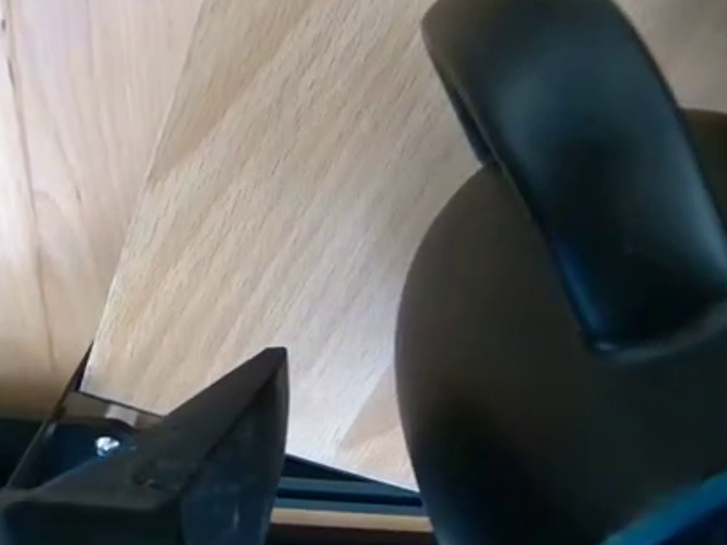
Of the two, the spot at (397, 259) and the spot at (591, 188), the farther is the spot at (397, 259).
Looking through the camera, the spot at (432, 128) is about 5.7 inches away.
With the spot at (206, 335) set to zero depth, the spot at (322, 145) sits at -0.9 inches.
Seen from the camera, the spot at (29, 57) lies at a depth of 6.7 inches.
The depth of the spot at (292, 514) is 8.4 inches.
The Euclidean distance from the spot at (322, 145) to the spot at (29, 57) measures 3.9 inches.
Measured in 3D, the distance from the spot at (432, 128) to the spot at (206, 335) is 3.5 inches.
